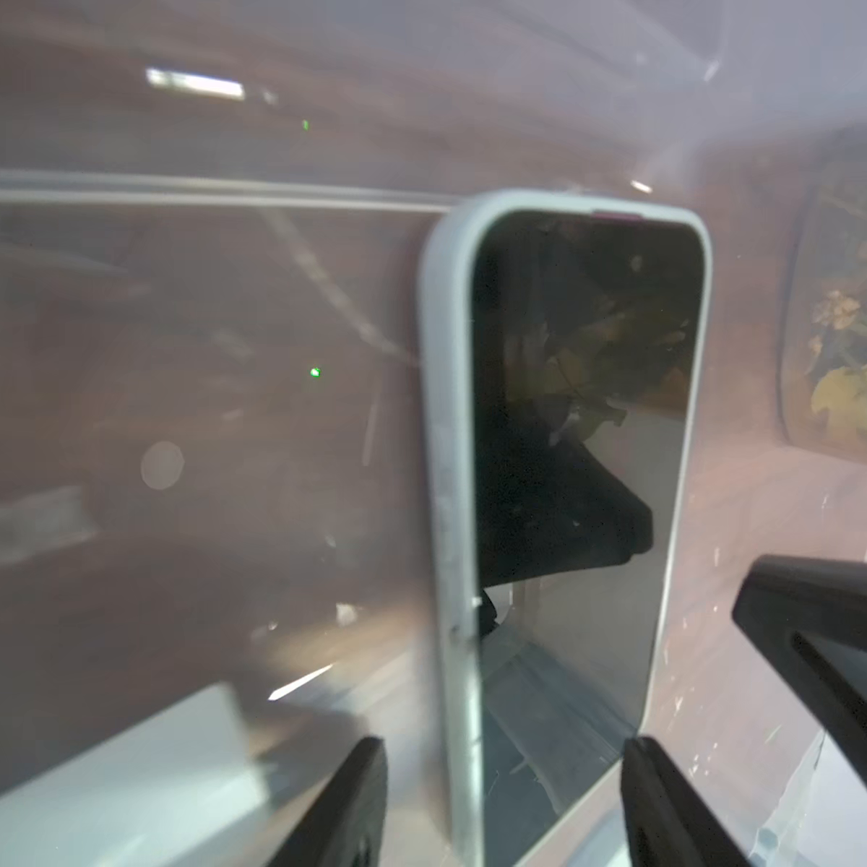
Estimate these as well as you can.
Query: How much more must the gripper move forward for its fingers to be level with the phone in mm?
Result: 37 mm
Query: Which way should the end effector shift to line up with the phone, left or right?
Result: right
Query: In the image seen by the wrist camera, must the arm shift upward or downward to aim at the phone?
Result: up
